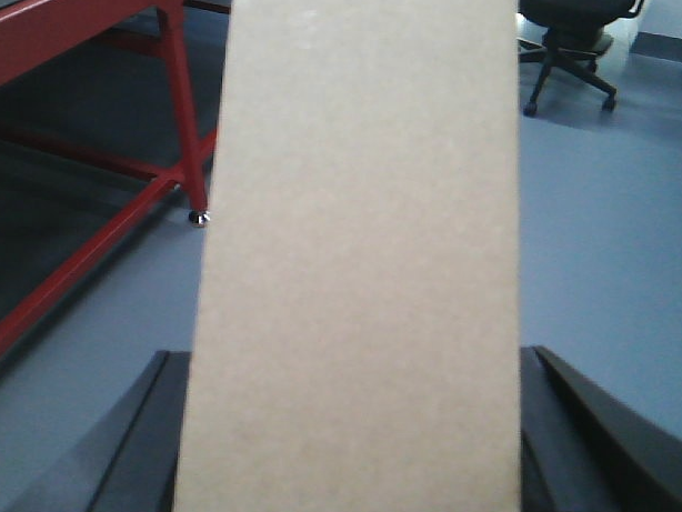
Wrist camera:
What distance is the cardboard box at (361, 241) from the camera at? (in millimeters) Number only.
81

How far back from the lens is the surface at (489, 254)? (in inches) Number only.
3.2

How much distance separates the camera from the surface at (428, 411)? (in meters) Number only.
0.077

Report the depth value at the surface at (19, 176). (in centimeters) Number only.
150.4

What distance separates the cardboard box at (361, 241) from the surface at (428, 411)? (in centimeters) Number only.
2.6

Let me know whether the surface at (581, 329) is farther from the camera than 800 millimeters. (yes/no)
Yes.

